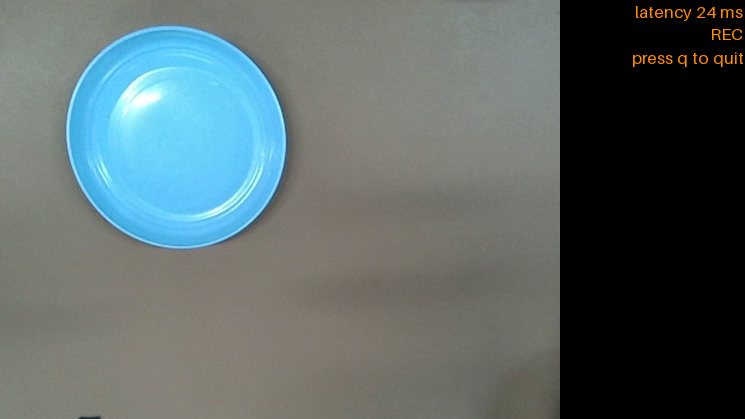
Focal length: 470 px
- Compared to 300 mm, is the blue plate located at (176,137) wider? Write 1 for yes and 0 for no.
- 0
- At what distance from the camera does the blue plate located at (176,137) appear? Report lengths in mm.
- 446 mm.
